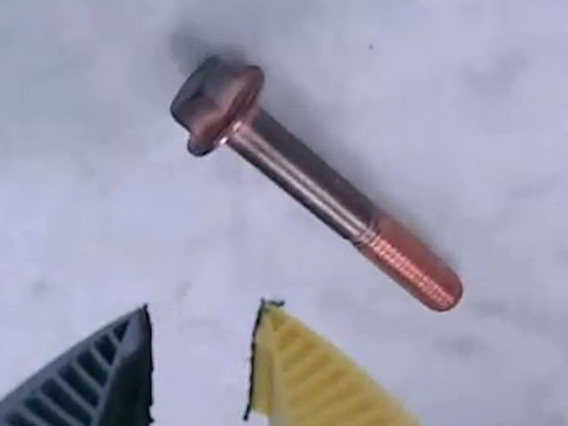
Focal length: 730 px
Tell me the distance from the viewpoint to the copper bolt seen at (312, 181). 15 cm.
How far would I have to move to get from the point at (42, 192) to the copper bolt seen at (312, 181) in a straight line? 7 cm.
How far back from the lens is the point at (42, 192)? 17 cm.
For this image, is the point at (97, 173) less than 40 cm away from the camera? Yes.
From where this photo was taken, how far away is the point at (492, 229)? 16 cm.
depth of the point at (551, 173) 16 cm.
